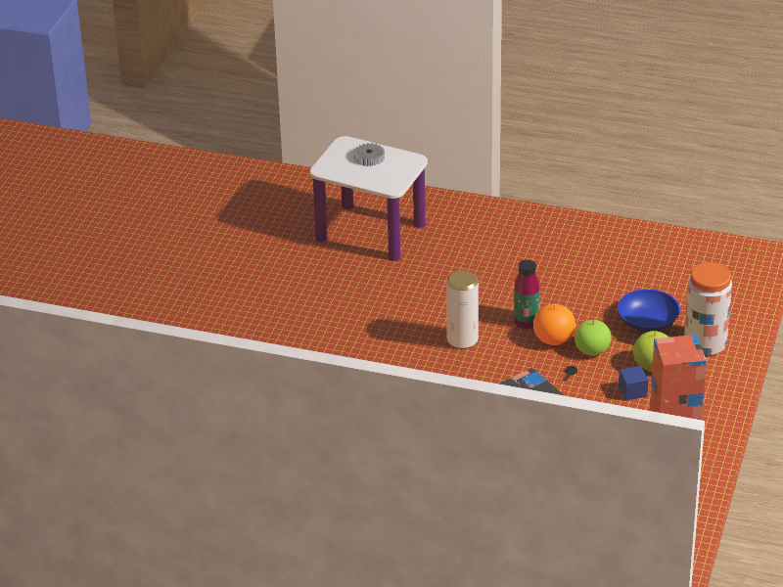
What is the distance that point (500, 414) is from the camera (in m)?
3.166

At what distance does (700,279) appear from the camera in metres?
3.944

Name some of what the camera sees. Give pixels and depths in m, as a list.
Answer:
- can [462, 309]: 3.994 m
- bowl [648, 309]: 4.120 m

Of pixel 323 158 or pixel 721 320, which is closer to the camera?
pixel 721 320

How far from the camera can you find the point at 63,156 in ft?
14.870

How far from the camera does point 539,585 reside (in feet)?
10.957

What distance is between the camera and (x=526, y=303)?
4057 mm

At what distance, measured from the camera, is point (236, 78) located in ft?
19.839

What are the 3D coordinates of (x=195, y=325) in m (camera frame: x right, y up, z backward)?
(-0.341, -0.055, -4.117)

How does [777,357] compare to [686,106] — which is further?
[686,106]

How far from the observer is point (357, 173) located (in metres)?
4.211

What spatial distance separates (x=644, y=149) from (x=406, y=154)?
1621 millimetres

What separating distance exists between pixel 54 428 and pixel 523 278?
0.956 meters

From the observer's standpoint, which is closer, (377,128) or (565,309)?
(565,309)

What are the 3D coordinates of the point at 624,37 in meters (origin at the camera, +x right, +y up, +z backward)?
(0.607, 0.666, -6.165)

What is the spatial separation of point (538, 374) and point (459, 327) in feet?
0.525

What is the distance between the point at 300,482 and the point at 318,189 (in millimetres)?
983

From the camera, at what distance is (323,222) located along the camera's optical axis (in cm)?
427.4
